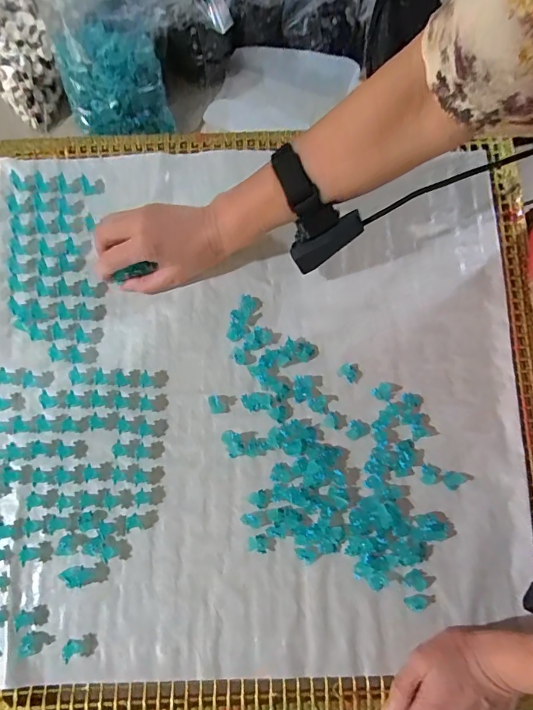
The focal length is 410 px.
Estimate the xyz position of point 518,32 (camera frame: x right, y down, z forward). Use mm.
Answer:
(136, -168, 266)

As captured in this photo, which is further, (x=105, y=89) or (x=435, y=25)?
(x=105, y=89)

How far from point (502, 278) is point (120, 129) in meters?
0.47

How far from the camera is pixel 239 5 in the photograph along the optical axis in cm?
55.7

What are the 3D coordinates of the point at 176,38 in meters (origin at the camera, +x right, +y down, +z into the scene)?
(-0.108, -0.356, 0.552)

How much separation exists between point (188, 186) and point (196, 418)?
0.860 ft

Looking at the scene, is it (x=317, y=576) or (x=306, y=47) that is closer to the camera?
(x=317, y=576)

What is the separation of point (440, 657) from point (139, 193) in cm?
54.6

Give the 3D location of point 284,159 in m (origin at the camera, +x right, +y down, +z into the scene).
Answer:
(0.014, -0.160, 0.393)

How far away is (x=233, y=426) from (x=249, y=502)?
0.08 m

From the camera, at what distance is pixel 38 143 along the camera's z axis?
1.631ft

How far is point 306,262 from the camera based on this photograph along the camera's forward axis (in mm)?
422

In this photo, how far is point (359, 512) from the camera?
0.38 meters

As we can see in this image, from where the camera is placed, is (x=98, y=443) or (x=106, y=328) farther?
(x=106, y=328)

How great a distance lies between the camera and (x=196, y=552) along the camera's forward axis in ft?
1.19

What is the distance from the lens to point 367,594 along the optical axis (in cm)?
35.8

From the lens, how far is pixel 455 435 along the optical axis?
16.15 inches

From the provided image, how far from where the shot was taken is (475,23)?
28.2cm

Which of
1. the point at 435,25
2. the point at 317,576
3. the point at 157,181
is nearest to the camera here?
the point at 435,25

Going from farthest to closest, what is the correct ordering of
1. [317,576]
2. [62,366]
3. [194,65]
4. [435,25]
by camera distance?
[194,65], [62,366], [317,576], [435,25]

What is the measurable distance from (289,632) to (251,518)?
0.11m

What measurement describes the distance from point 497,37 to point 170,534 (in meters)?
0.42

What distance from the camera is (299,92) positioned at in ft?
1.92
